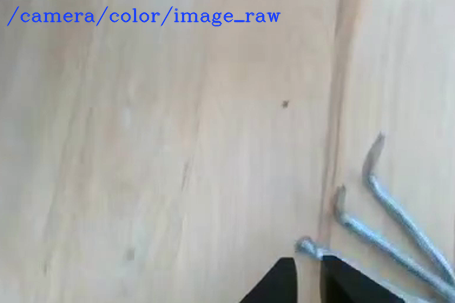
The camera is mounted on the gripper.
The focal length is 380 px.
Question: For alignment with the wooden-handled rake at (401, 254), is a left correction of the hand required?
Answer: no

